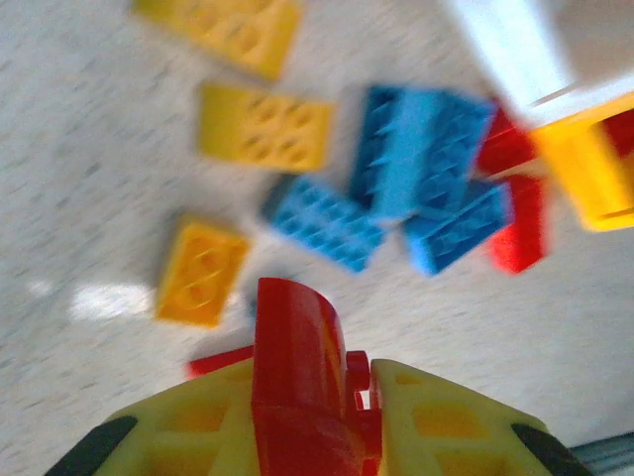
How far away from the viewer does point x=603, y=332 sit?

0.405 m

I'd like the distance from the camera to point x=228, y=332.

0.217 m

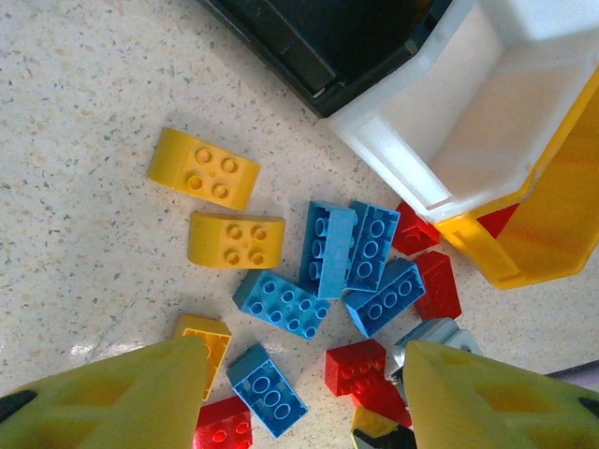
How far away from the viewer does point x=375, y=46 sit?

0.205 m

I'd like the distance from the camera to point x=56, y=322.

0.211 m

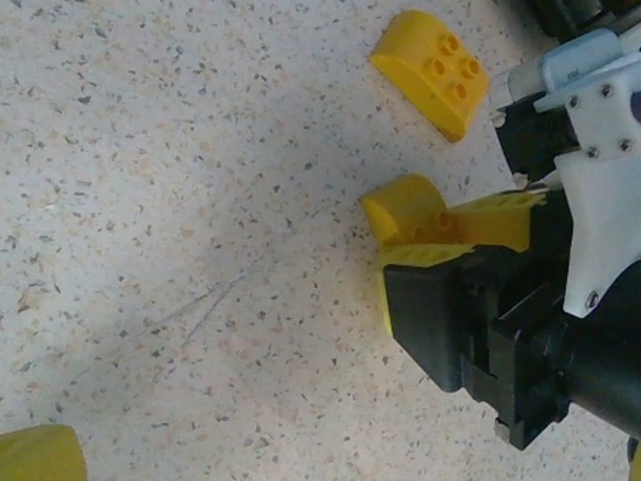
How far away from the viewer does point x=308, y=264 sit?

0.242 m

I'd like the distance from the camera to point x=7, y=447.

0.082 m

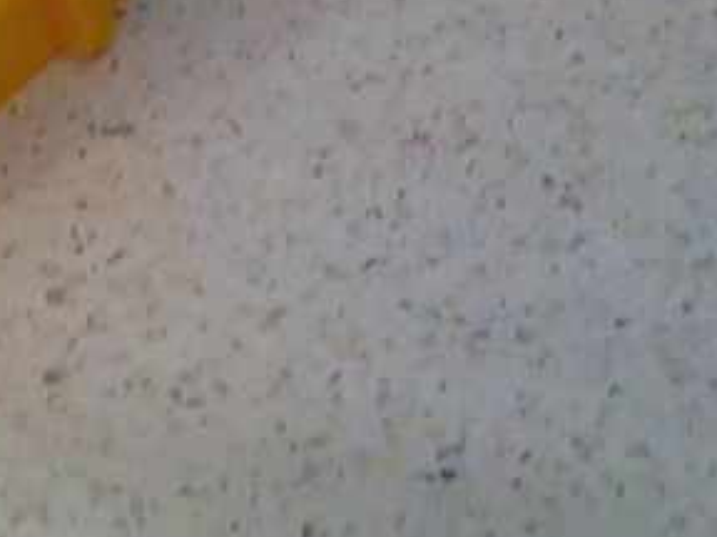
How far away from the viewer does point x=322, y=259 sit?

0.203 m

I'd like the distance from the camera to point x=641, y=247.

0.212 m

